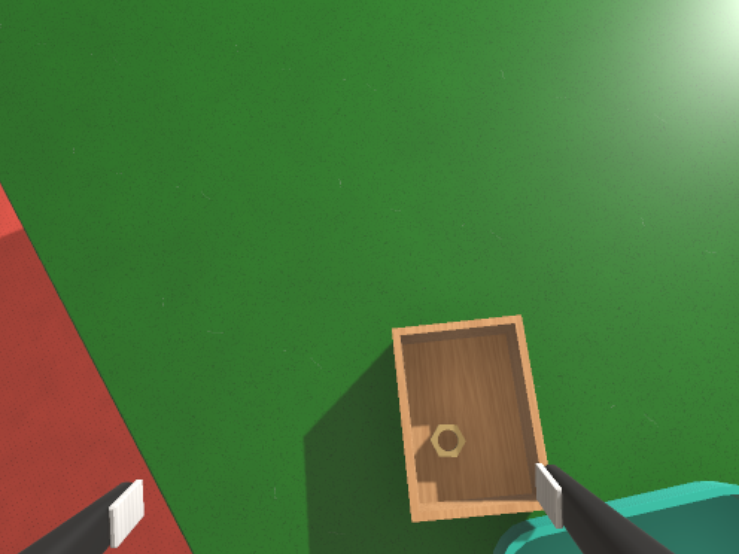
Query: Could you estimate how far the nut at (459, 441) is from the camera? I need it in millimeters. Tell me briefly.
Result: The nut at (459, 441) appears at a camera distance of 354 millimeters.
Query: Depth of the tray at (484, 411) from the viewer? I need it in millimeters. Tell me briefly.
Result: The camera sees the tray at (484, 411) at a depth of 367 millimeters.
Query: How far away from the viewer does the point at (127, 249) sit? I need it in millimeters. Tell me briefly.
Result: The camera is separated from the point at (127, 249) by 424 millimeters.
